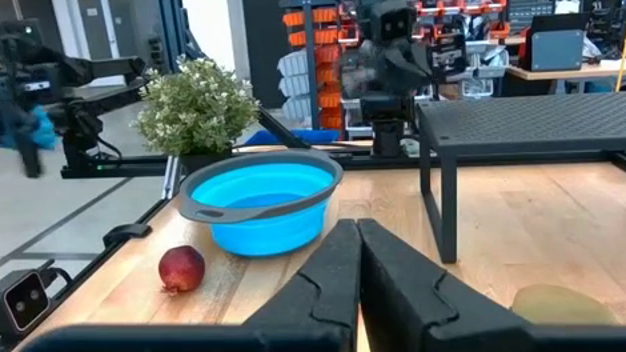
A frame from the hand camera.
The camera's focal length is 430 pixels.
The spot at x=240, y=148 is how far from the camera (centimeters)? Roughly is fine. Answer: 89 centimetres.
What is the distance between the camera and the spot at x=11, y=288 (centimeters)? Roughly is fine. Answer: 40 centimetres.
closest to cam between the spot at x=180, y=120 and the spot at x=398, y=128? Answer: The spot at x=180, y=120.
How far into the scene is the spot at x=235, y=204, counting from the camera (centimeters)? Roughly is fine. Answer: 58 centimetres.
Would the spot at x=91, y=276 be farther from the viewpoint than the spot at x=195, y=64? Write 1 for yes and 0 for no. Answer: 0
